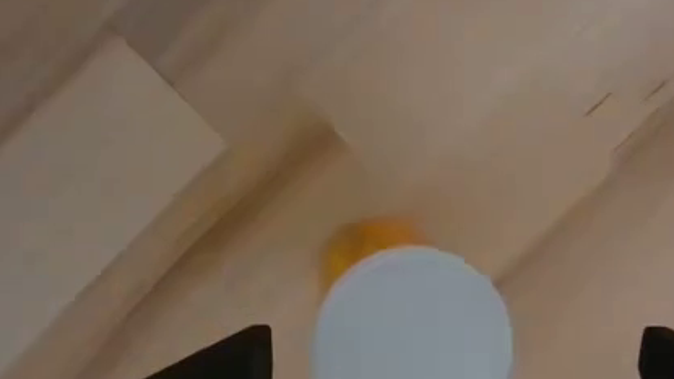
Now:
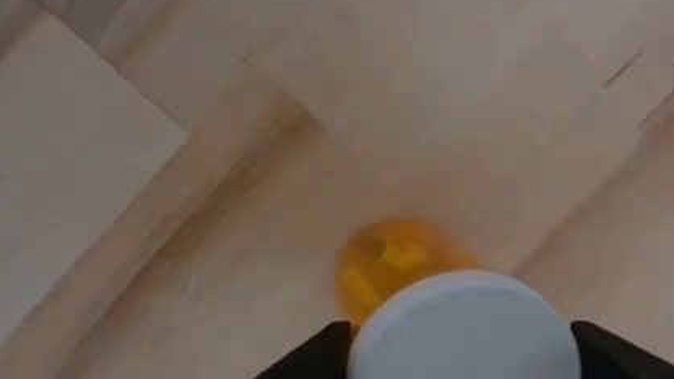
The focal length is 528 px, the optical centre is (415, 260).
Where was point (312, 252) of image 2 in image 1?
[328, 249]
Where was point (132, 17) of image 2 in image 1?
[188, 42]
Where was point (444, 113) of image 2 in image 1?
[447, 133]
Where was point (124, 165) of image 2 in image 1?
[172, 166]
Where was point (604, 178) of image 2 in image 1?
[582, 194]
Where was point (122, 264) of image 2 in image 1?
[163, 252]
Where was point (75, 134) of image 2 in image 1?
[132, 138]
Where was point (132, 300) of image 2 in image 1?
[169, 284]
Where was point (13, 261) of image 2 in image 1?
[70, 245]
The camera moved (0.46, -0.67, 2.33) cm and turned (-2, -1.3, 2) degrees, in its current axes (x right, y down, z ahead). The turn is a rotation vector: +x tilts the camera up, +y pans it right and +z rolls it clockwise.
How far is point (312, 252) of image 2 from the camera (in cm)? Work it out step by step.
Same point in image 1: (328, 249)
Lens distortion: small
Corrected for the turn = (328, 249) rotated by (2, 1.3, -2) degrees = (340, 233)
Disparity in x = 340 - 312 = 28 px
Pixels from centre = 340 - 415 = -75 px
Depth = (focal length · move right - pixels from centre · move ahead) / disparity = (528 · 0.46 - (-75) · 2.33) / 28 = (242.88 - (-174.75)) / 28 = 417.63 / 28 = 14.9 cm
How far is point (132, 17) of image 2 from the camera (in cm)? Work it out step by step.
Same point in image 1: (188, 42)
Lens distortion: small
Corrected for the turn = (188, 42) rotated by (2, 1.3, -2) degrees = (191, 30)
Disparity in x = 191 - 132 = 59 px
Pixels from centre = 191 - 415 = -224 px
Depth = (focal length · move right - pixels from centre · move ahead) / disparity = (528 · 0.46 - (-224) · 2.33) / 59 = (242.88 - (-521.92)) / 59 = 764.8 / 59 = 13.0 cm
